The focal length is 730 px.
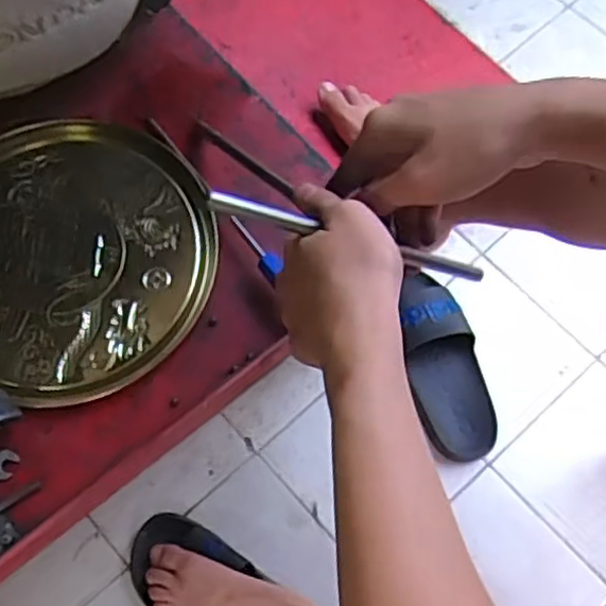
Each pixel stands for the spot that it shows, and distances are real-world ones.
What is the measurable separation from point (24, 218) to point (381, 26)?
2.060 ft

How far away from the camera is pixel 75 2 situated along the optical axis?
0.402m

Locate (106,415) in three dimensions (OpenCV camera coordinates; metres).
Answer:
(-0.155, 0.089, 0.572)

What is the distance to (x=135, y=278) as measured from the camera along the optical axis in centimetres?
61.9

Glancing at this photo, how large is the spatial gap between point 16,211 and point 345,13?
1.946 ft

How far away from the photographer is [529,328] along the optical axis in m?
0.943

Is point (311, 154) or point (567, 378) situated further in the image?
point (567, 378)

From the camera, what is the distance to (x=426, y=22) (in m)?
1.086

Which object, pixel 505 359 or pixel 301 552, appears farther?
pixel 505 359

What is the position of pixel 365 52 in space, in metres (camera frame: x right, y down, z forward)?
(0.085, -0.340, 1.026)

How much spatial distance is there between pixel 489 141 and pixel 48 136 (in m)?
0.441

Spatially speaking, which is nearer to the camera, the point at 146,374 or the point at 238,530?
the point at 146,374

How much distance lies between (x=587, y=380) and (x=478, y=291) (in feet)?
0.568

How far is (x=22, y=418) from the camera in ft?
1.858

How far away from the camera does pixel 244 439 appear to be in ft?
2.914

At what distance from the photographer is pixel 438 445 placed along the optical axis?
86.6 centimetres

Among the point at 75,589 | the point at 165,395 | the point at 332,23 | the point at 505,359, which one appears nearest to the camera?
the point at 165,395

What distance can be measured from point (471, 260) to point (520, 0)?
17.13 inches

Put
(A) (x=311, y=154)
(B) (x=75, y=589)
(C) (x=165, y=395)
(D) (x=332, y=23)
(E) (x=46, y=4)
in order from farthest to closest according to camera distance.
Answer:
(D) (x=332, y=23) > (B) (x=75, y=589) > (A) (x=311, y=154) > (C) (x=165, y=395) > (E) (x=46, y=4)

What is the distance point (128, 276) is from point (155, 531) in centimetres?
35.1

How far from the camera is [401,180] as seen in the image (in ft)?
1.310

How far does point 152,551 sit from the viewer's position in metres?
0.814

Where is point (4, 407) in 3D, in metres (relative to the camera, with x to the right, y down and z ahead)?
(-0.225, 0.079, 0.545)
